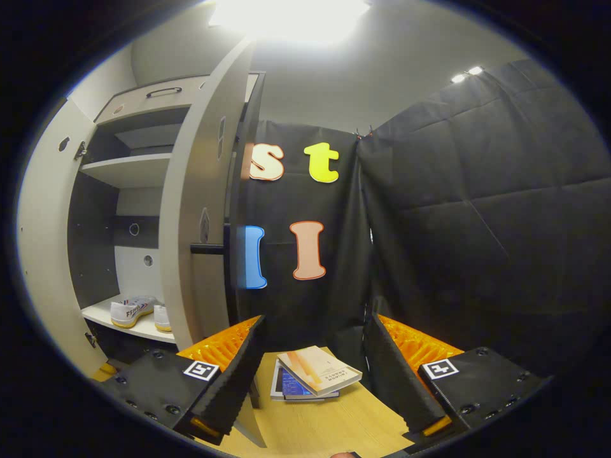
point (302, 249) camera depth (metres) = 1.049
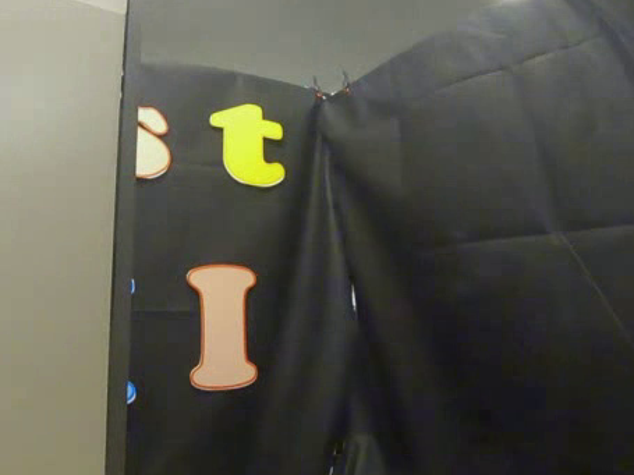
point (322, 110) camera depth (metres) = 1.387
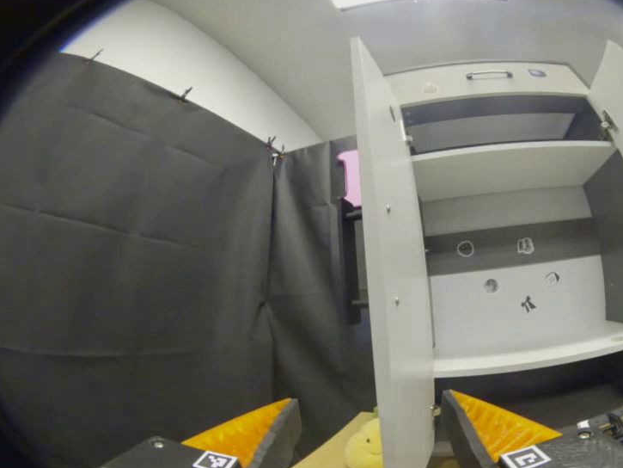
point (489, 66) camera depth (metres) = 0.438
